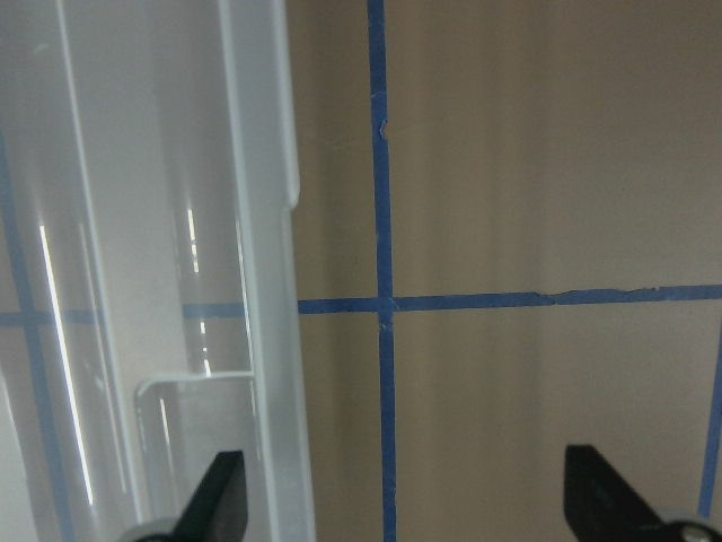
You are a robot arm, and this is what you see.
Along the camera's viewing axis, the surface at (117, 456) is 37.3 cm out.
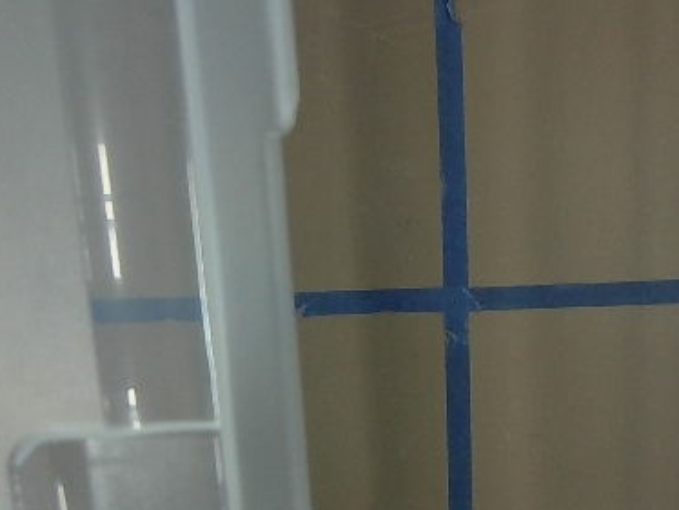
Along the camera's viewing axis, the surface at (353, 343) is 34.6 cm out.
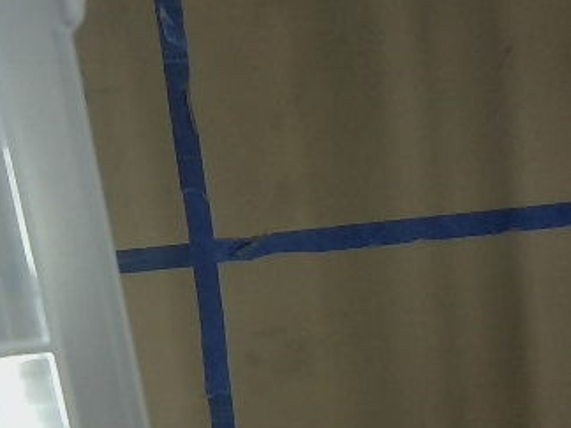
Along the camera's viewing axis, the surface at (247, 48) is 31.1 cm out.
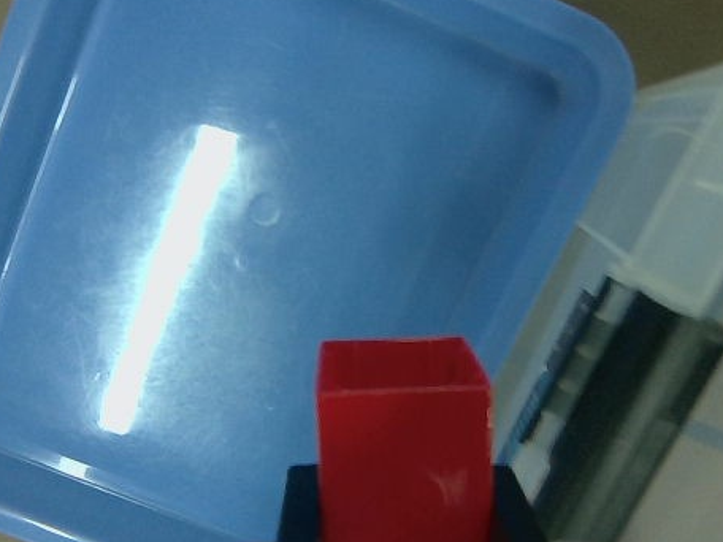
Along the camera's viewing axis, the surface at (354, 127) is 34.9 cm out.
